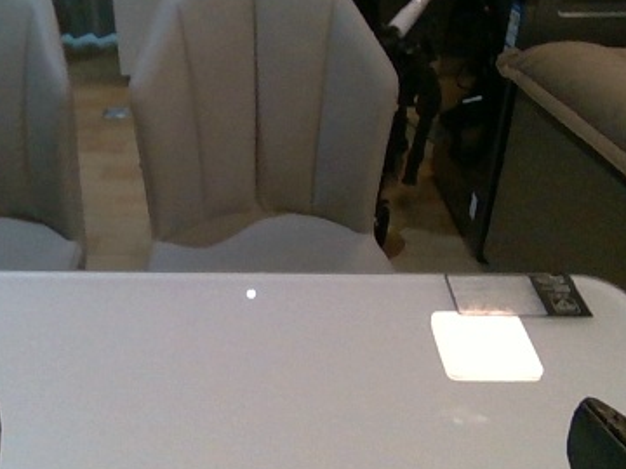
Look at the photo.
Say the depth of point (x=150, y=146). A rough figure will do. Answer in a sentence. -> I'd estimate 110 cm.
Which is farther out, the point at (x=520, y=292) or point (x=510, y=365)? Tell me briefly. -> The point at (x=520, y=292), I'd say.
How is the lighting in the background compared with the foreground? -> Darker and dimmer
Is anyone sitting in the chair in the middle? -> No, the chair in the middle is empty.
what is distance of point (x=35, y=132) to the camera
A rough figure will do. Answer in a sentence. -> Point (x=35, y=132) sits about 113 cm away.
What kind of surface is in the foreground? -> A smooth, pale tabletop
